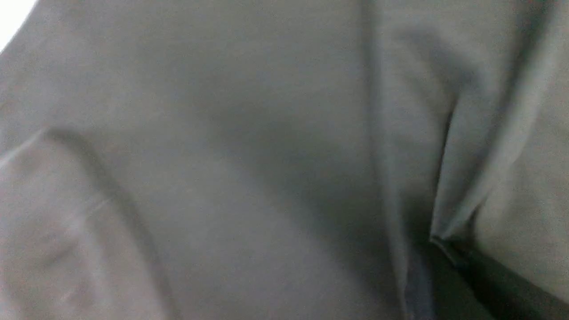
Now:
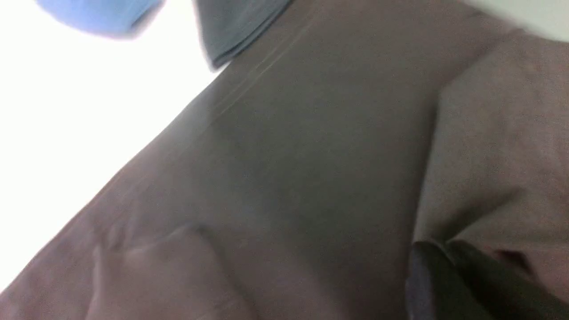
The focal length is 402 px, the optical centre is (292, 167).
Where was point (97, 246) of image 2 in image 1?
out of view
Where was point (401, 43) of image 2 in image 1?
out of view
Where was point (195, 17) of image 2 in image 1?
out of view
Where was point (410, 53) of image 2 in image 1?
out of view
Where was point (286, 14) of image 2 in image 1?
out of view
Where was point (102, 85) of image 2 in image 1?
out of view
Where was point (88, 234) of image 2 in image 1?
out of view
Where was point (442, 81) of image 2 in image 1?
out of view
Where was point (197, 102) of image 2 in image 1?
out of view
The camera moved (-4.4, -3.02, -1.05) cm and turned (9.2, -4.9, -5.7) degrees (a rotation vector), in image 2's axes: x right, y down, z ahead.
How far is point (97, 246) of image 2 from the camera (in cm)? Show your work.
Same point in image 1: out of view, so can't triangulate
Estimated depth ≈ 26.5 cm
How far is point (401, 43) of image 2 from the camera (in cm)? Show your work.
Same point in image 1: out of view, so can't triangulate
Estimated depth ≈ 21.9 cm
